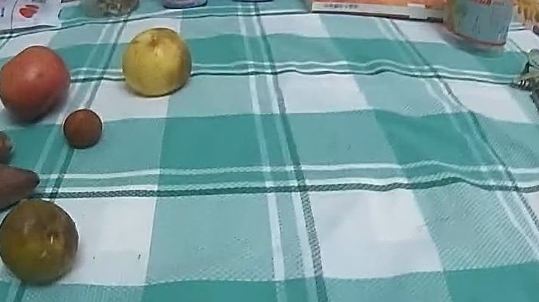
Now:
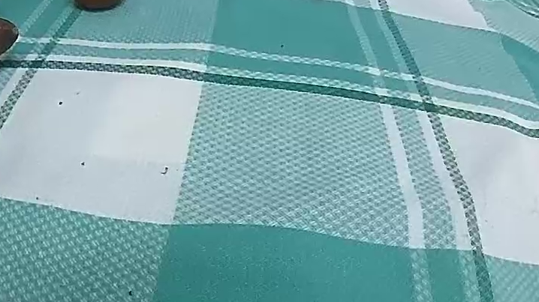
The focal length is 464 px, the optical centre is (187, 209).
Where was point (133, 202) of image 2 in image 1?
[124, 276]
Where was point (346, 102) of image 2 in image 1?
[245, 197]
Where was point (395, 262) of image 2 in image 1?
[266, 290]
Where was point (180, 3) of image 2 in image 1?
[139, 136]
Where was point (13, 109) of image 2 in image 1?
hidden
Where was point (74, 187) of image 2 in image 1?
[91, 272]
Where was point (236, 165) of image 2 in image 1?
[177, 248]
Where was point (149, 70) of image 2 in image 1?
[124, 193]
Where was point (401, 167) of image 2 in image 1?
[275, 234]
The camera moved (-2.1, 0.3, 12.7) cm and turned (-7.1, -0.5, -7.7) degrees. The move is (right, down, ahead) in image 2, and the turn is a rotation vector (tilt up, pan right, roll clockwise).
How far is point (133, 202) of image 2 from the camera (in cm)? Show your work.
Same point in image 1: (124, 276)
Lens distortion: small
Without the rotation = (124, 276) rotated by (7.1, 0.5, 7.7) degrees = (124, 210)
Shift in x = 124 - 133 = -9 px, too small to triangulate
Estimated depth ~ 14.3 cm
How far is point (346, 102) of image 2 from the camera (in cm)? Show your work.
Same point in image 1: (245, 197)
Lens distortion: too large to triangulate
Estimated depth ~ 17.8 cm
